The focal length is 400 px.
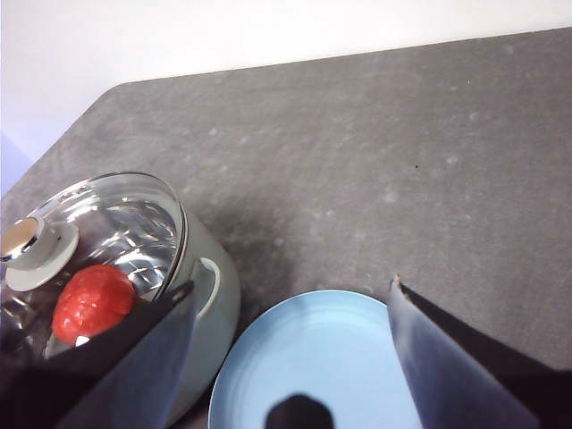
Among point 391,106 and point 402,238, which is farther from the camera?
point 391,106

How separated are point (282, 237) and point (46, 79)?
3.134 ft

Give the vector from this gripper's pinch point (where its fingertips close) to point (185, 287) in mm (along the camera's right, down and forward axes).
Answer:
(-32, -4, -15)

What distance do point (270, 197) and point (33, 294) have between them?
0.959 feet

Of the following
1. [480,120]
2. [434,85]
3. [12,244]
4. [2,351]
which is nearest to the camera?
[12,244]

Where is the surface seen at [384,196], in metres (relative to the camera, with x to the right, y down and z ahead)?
(0.110, -0.021, 0.485)

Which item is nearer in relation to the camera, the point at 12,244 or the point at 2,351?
the point at 12,244

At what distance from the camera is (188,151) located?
2.285 feet

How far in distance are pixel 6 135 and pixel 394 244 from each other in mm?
1435

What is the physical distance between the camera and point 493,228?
1.341 feet

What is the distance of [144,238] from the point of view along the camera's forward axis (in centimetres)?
46.9

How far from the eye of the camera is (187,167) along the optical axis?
0.664 metres

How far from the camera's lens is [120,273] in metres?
0.412

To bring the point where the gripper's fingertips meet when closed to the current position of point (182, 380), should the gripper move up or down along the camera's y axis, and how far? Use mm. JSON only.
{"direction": "down", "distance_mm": 117}

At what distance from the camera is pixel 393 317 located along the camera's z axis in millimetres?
122

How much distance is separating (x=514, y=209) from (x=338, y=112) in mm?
305

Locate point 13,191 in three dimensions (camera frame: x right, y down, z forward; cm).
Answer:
(-56.0, -4.3, 81.0)

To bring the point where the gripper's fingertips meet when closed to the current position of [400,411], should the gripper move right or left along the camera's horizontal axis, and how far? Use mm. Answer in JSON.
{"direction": "right", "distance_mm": 88}

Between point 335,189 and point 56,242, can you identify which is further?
point 335,189

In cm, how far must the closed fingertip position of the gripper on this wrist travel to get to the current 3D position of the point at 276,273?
33.4

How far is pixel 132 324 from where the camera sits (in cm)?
9.5

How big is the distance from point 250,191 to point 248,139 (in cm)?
12.6

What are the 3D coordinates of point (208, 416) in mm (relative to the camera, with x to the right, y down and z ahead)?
(-75, 180, 360)

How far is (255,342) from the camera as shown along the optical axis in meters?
0.400

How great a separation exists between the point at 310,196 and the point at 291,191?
0.101 feet

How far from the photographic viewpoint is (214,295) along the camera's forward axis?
0.318 m

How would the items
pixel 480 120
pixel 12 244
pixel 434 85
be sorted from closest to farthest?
pixel 12 244
pixel 480 120
pixel 434 85
